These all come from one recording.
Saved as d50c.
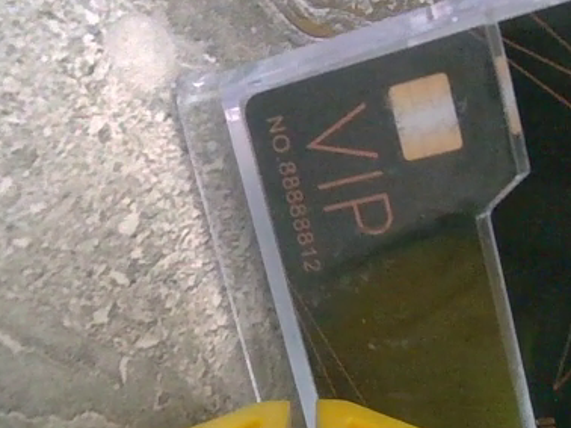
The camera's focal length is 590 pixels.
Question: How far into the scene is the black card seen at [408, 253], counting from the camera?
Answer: About 9.3 centimeters from the camera.

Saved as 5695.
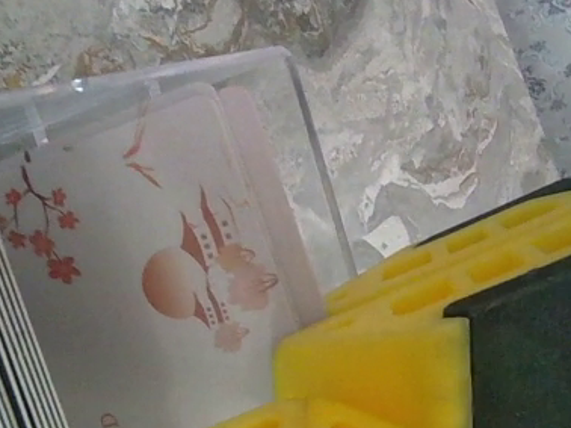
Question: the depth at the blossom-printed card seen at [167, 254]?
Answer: Maybe 10.2 centimeters.

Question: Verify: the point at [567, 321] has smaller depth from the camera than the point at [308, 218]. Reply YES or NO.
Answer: YES

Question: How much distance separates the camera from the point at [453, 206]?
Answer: It's 31.0 centimeters away.

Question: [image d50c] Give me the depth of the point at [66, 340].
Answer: Depth: 8.1 centimeters.

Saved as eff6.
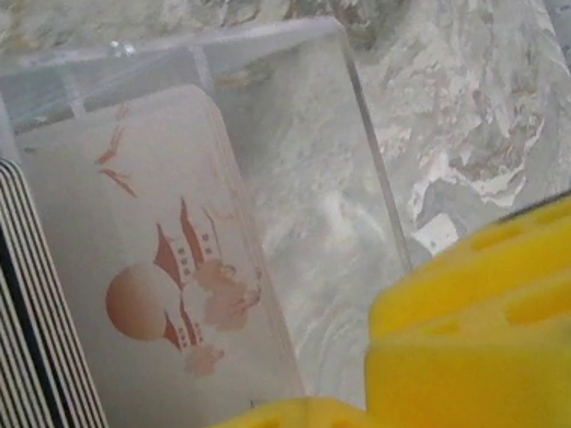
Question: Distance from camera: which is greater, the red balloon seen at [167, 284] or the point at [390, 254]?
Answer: The point at [390, 254], I'd say.

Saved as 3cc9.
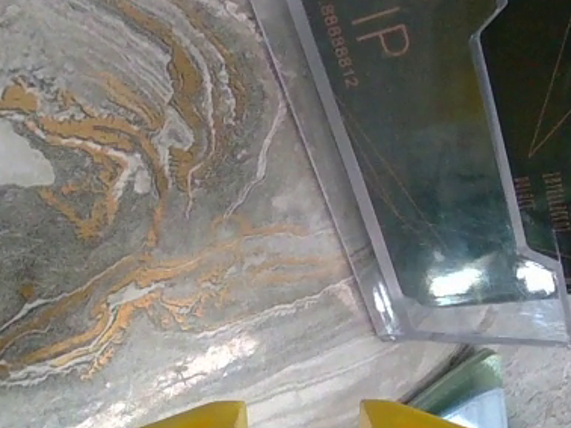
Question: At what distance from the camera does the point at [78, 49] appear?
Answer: Close to 10.4 centimeters.

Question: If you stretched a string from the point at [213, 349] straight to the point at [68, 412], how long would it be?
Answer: The distance is about 3.2 centimeters.

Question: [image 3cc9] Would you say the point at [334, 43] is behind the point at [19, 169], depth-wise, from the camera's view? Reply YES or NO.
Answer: YES

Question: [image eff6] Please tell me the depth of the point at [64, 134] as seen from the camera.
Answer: Close to 14.1 centimeters.

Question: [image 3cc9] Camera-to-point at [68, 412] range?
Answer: Close to 11.1 centimeters.

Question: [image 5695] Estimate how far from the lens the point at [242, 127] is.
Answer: I'd estimate 10.2 centimeters.

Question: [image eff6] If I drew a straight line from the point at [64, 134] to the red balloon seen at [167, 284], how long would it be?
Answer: About 4.5 centimeters apart.

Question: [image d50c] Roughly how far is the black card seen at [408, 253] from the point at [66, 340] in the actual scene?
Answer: Looks like 5.2 centimeters.

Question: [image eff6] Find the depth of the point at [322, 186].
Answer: That's 20.4 centimeters.

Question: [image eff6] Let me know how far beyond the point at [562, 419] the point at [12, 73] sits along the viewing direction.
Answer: I'd say 7.3 centimeters.

